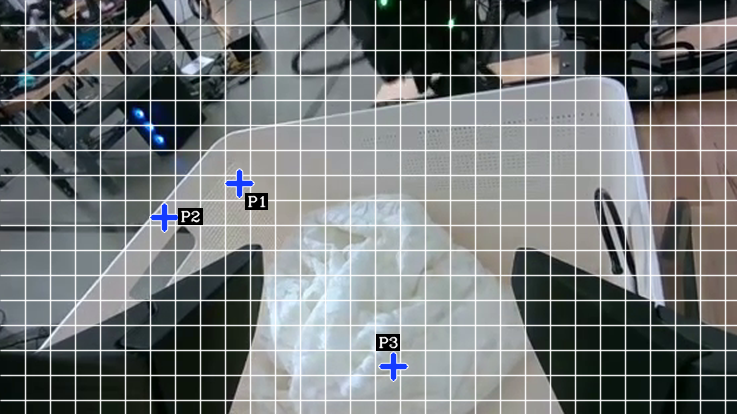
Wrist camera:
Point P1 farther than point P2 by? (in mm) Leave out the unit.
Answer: 70
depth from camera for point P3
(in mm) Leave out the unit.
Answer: 287
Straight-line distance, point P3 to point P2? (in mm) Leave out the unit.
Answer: 238
